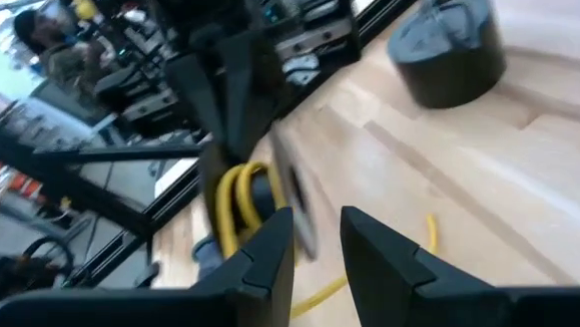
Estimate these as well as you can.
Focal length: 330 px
<question>Using depth, how far is the spot at (171, 115) from the dark grey roll seen at (448, 44)? Report lengths in millimetres. Roughly is fine. Tell me briefly.</question>
<answer>Around 261 mm.</answer>
<question>Using depth, how far is the spot at (546, 35) from the spot at (514, 119)? Report lengths in millimetres. Roughly is fine. Tell me briefly.</question>
<answer>Around 115 mm.</answer>
<question>Using depth, how far is the spot at (239, 243) from the spot at (112, 209)? Report lengths in millimetres. Roughly is fine. Tell me briefly.</question>
<answer>Around 517 mm.</answer>
<question>Using depth, how far is the spot at (561, 37) from the spot at (319, 95)? Report lengths in millimetres. Roughly is fine. Tell me briefly.</question>
<answer>Around 315 mm.</answer>
<question>How far away does the dark grey roll seen at (448, 44) sit from the point where this was shot? Report lengths in millimetres. Roughly is fine. Answer in a sentence.</question>
<answer>I'd estimate 310 mm.</answer>
<question>How far off is the spot at (239, 243) from whoever took this picture? Report lengths in millimetres. Roughly is fine. Tell me briefly.</question>
<answer>Roughly 135 mm from the viewpoint.</answer>
<question>Find out if the spot at (319, 95) is farther than 800 mm from the camera
Answer yes or no.</question>
<answer>No</answer>
<question>Between the spot at (514, 119) and the spot at (112, 209), which is at greater depth? Answer in a sentence.</question>
<answer>The spot at (112, 209) is more distant.</answer>
